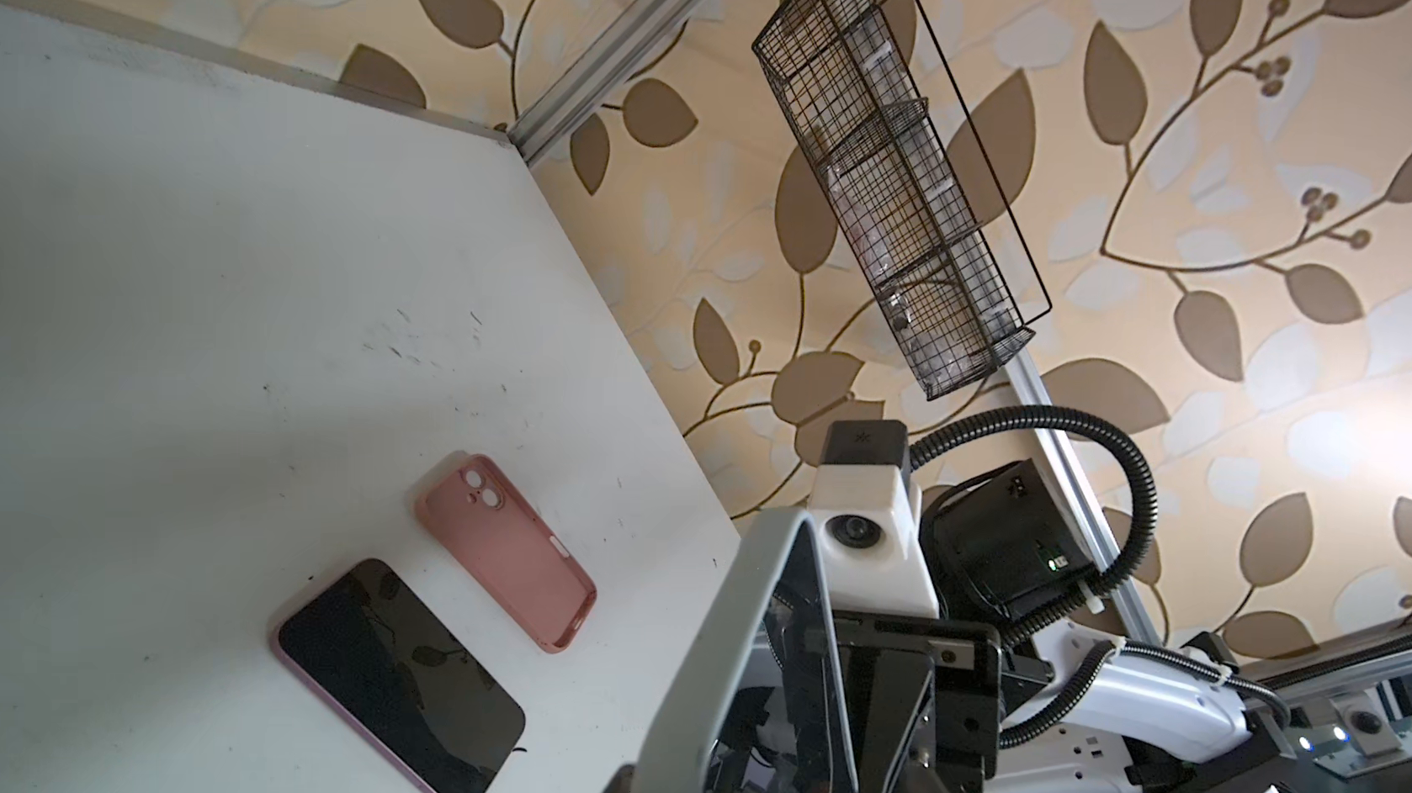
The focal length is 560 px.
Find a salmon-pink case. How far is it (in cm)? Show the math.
Location: (472, 510)
Endpoints: (444, 478), (580, 624)
Size in pixels = sqrt((580 - 444)^2 + (624 - 478)^2) = 200 px
Physical size: about 15.0 cm
Distance = focal length * physical size / size in pixels = 560 * 15.0 / 200 = 42.0 cm
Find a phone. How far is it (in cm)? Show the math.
Location: (366, 640)
Endpoints: (318, 596), (502, 766)
Size in pixels = sqrt((502 - 318)^2 + (766 - 596)^2) = 251 px
Physical size: about 14.6 cm
Distance = focal length * physical size / size in pixels = 560 * 14.6 / 251 = 32.6 cm
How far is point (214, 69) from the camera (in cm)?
40.0
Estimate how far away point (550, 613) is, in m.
0.451
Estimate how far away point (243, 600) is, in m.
0.292
